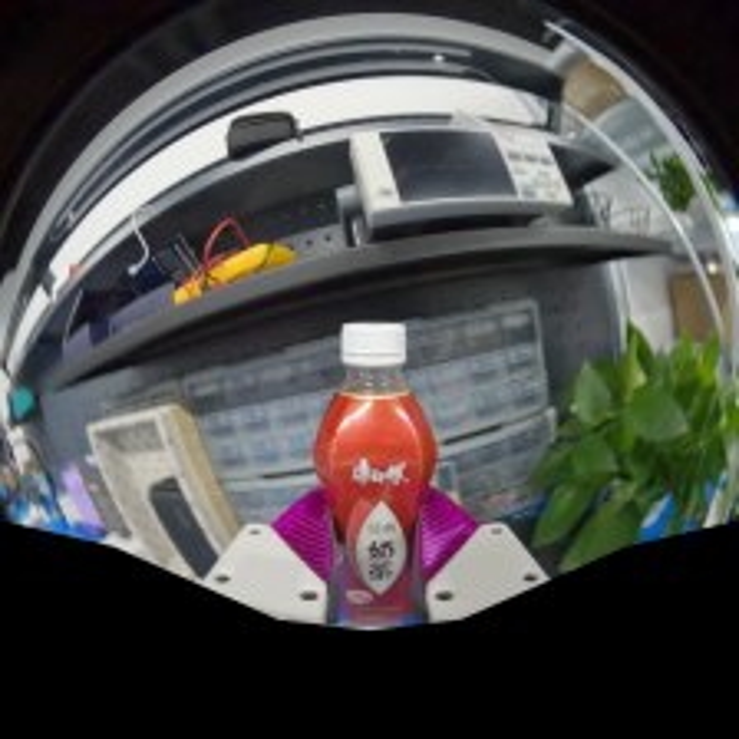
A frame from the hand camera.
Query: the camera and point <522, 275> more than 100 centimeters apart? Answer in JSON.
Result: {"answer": false}
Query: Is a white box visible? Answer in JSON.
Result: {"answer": true}
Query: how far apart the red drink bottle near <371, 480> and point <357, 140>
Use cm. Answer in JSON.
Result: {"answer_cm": 24}
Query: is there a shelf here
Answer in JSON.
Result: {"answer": true}
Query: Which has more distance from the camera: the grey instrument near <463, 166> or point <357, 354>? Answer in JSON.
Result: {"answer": "grey instrument near <463, 166>"}
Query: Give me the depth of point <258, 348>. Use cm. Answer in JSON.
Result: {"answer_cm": 56}
